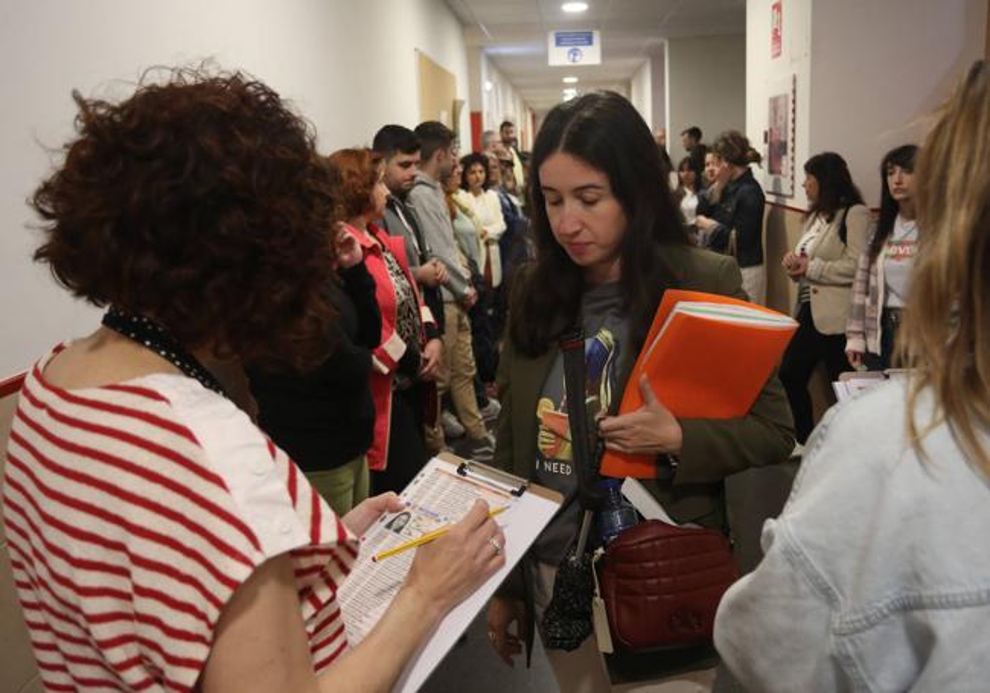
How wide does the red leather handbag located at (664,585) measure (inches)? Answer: 7.8 inches
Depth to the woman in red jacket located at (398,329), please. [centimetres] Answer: 268.4 centimetres
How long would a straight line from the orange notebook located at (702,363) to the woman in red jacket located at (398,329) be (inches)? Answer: 51.0 inches
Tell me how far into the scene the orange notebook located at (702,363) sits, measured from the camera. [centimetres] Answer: 150.5 centimetres
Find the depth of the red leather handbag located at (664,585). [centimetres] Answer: 144.7 centimetres
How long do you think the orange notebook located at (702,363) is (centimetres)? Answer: 30.7 centimetres
